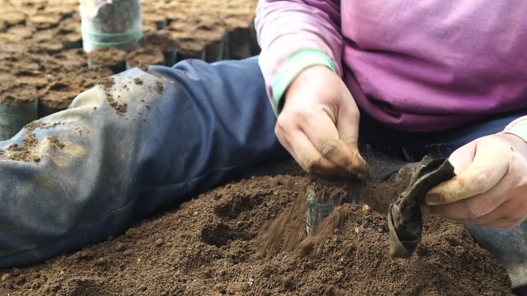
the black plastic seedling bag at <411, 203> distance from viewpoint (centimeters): 93.6
